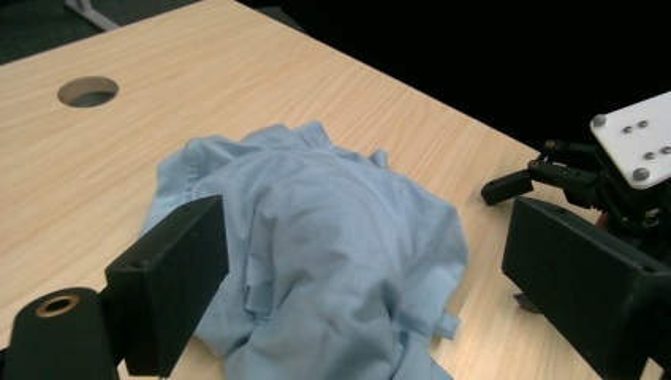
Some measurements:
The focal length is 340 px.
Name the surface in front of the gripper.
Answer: A light wood-grain tabletop
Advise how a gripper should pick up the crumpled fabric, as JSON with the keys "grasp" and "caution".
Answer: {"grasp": "pinch a raised fold near the middle and lift slowly", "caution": "avoid pressing the fingers hard into the surface beneath"}
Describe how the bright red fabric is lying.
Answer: The fabric is light blue, not red; it's lying crumpled.
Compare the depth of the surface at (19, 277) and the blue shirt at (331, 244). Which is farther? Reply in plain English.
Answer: It's the surface at (19, 277).
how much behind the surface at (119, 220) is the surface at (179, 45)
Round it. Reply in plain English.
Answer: The surface at (179, 45) is 6 in farther back.
